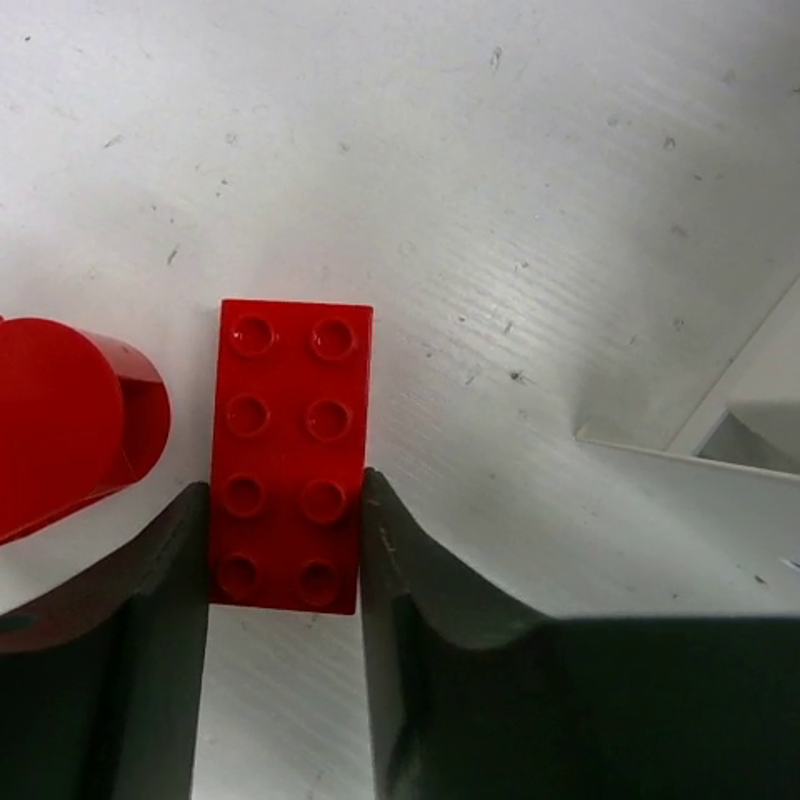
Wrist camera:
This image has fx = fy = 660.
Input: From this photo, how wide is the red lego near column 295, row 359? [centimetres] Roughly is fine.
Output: 3 cm
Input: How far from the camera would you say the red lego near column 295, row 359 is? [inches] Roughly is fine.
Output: 5 in
